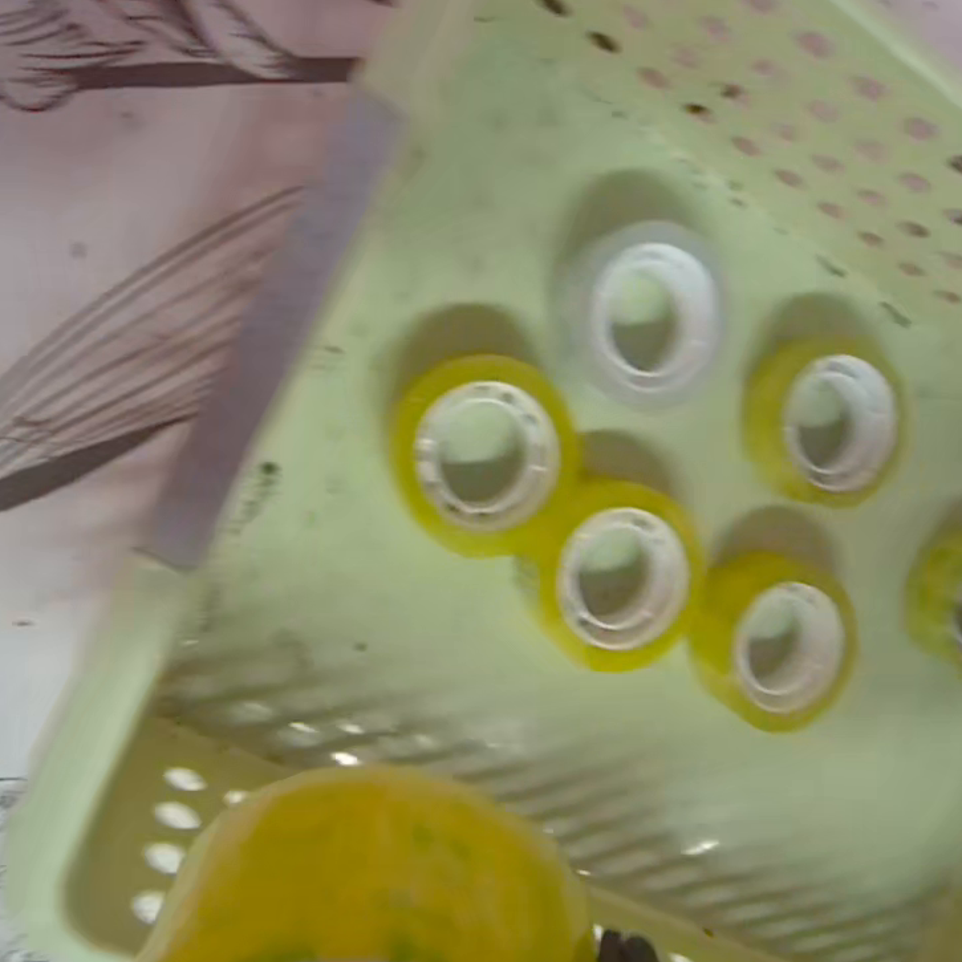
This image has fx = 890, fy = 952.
the tape roll @ (770, 640) how wide
[cm]
Measured across, the tape roll @ (770, 640) comes to 5.0 centimeters.
Estimate the camera's range to the tape roll @ (770, 640). [cm]
Relative to the camera, the tape roll @ (770, 640) sits at a depth of 27.4 centimeters.
